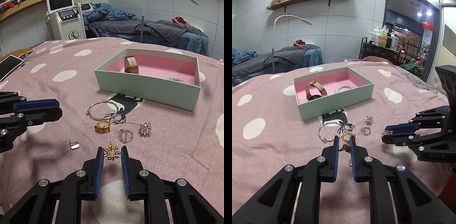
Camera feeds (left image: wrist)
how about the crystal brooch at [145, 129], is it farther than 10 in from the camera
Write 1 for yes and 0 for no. 0
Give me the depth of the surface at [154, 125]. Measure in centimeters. around 17.4 cm
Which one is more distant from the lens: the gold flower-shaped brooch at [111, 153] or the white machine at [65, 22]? the white machine
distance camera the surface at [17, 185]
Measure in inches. around 4.6 in
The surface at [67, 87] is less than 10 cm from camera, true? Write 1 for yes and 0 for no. 0
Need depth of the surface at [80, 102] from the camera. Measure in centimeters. around 24.0 cm
